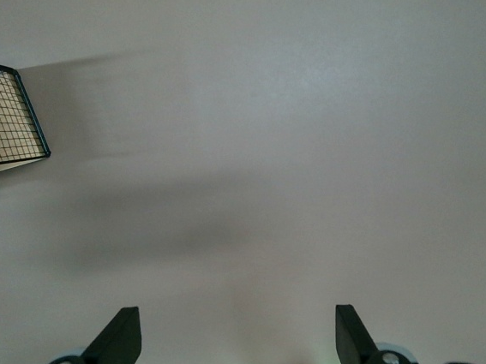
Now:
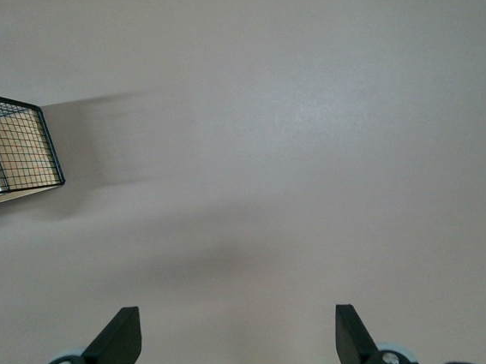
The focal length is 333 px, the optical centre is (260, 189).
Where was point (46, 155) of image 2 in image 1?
[27, 124]
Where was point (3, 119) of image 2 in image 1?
out of view
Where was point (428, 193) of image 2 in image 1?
[440, 163]
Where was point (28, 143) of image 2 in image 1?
[6, 111]
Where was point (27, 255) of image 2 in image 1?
[15, 233]
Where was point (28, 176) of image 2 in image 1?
[8, 148]
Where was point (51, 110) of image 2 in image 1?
[30, 74]
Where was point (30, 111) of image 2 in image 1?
[5, 75]
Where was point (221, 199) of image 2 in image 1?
[221, 171]
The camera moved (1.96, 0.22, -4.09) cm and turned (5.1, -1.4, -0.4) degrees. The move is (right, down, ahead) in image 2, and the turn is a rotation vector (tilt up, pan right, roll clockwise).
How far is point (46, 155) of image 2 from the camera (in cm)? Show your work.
In image 1: (27, 124)
Lens distortion: small
With the camera's turn undone = (27, 124) rotated by (-5.1, 1.4, 0.4) degrees = (42, 154)
Parallax in x = 42 - 46 = -4 px, too small to triangulate
Estimated depth ~ 62.8 cm
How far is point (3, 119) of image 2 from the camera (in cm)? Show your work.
In image 1: out of view, so can't triangulate
Estimated depth ~ 55.6 cm
